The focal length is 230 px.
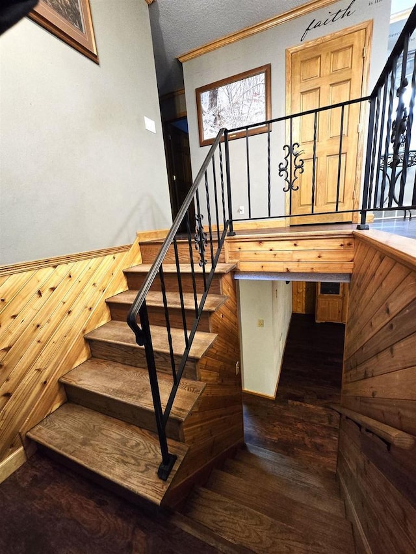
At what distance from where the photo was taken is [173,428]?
3.90 feet

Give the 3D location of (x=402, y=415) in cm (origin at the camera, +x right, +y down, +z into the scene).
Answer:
(59, 42, 69)

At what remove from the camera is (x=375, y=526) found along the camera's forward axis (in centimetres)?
86

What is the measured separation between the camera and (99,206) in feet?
6.14

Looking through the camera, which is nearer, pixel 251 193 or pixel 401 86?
pixel 401 86

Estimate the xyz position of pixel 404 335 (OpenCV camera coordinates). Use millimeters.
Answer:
(616, 183, 717)

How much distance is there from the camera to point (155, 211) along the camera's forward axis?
2.52 meters

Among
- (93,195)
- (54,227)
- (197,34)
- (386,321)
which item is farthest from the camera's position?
(197,34)

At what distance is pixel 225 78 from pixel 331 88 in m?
1.37

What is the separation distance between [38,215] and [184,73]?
128 inches

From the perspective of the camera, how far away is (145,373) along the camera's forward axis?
1.47m

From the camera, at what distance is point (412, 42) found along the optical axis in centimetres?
375

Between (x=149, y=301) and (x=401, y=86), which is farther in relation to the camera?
(x=149, y=301)

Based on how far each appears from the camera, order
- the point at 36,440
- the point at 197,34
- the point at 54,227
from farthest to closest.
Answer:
the point at 197,34, the point at 54,227, the point at 36,440

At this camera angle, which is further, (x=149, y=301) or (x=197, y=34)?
(x=197, y=34)

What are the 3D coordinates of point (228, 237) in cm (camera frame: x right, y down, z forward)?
(17, -33, 189)

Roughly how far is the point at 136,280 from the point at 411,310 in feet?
6.00

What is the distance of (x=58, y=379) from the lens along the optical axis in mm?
1488

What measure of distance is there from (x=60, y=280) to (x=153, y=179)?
1.49 m

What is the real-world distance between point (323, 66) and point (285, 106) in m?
0.55

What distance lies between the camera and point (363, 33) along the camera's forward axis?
101 inches

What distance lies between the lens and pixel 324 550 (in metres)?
1.06

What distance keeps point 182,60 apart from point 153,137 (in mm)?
1800
